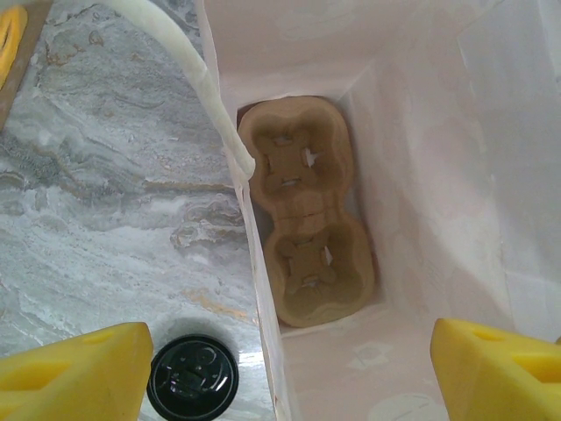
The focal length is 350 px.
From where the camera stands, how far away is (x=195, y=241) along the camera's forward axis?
1.173ft

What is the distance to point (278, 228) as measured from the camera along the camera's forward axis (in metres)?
0.318

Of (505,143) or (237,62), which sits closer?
(505,143)

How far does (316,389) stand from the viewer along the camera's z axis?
219 mm

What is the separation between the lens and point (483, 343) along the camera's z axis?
0.073m

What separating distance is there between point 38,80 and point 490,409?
0.422 metres

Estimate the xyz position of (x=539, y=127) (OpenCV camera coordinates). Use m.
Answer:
(0.099, -0.032, 0.132)

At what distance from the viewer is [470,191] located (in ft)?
0.593

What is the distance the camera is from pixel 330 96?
32.9 cm

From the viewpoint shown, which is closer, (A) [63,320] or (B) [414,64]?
(B) [414,64]

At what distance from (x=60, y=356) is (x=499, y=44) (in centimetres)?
18.0

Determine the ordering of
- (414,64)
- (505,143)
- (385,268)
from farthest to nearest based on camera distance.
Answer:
(385,268)
(414,64)
(505,143)

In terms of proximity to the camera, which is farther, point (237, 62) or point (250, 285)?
point (250, 285)

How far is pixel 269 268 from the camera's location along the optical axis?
12.37 inches

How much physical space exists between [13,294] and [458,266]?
400 millimetres

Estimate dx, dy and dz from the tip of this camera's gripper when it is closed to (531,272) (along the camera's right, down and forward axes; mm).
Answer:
(109, -8, 60)

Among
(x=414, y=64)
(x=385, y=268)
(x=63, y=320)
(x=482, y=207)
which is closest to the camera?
(x=482, y=207)

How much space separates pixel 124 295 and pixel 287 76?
26.9 cm

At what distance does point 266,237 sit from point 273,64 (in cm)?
15.8

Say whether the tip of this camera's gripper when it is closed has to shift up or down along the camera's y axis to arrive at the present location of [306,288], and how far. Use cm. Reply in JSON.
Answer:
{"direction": "down", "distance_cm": 4.3}

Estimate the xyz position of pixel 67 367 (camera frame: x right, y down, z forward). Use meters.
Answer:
(-0.044, 0.032, 0.069)

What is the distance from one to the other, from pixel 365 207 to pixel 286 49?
0.186 meters

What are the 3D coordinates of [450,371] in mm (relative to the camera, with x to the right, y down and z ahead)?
(40, 39, 83)

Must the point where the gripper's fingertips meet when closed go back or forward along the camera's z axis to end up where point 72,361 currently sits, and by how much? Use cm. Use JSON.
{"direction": "back", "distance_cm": 2.4}

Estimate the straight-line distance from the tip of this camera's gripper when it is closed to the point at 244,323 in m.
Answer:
0.291

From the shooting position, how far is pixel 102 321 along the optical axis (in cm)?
35.0

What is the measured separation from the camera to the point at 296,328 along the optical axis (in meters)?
0.325
